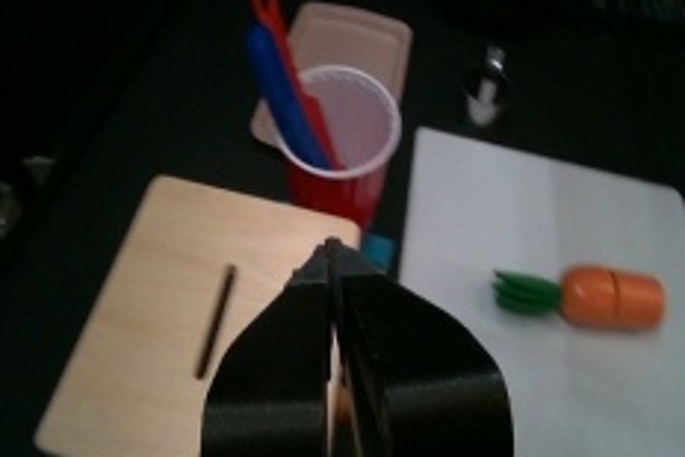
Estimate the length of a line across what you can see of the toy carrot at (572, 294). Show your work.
Actual span ≈ 12.6 cm
Edges: (496, 289), (667, 301)
Span in pixels = √((667 − 496)² + (301 − 289)²) = 171 px
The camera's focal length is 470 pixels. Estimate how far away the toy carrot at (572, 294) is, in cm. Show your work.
Distance from the camera = focal length × actual span / span in pixels = 470 × 12.6 / 171 = 34.6 cm
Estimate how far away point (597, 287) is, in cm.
35.5
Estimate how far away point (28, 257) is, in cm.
41.3
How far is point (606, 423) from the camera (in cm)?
34.0
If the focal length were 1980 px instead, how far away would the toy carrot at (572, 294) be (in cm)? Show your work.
Distance from the camera = focal length × actual span / span in pixels = 1980 × 12.6 / 171 = 145.9 cm
